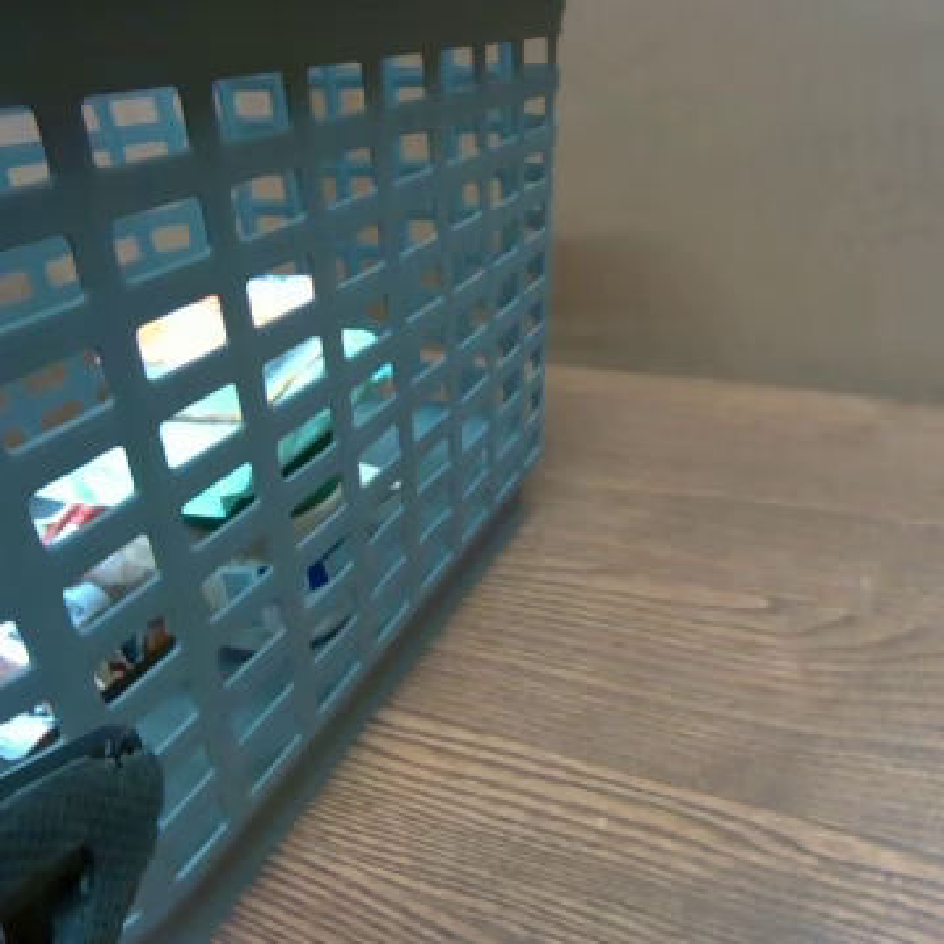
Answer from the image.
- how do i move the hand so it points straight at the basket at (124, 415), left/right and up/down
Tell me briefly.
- I'd say 10.3 cm to the left and 0.1 cm up.
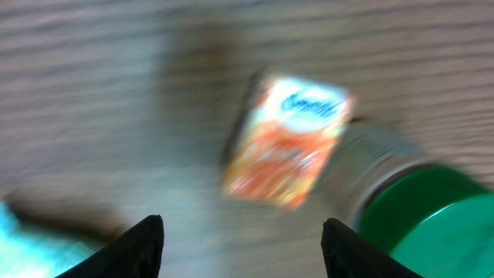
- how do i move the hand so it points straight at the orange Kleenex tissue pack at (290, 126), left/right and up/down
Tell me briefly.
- I'd say 2.4 cm to the right and 2.2 cm up.
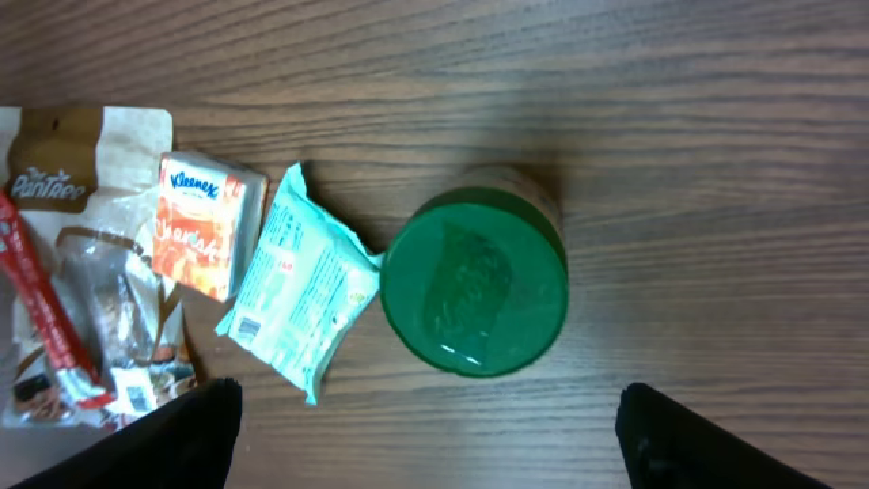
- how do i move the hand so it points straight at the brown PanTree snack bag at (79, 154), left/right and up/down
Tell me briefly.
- I'd say 20.9 cm to the left and 1.2 cm up.
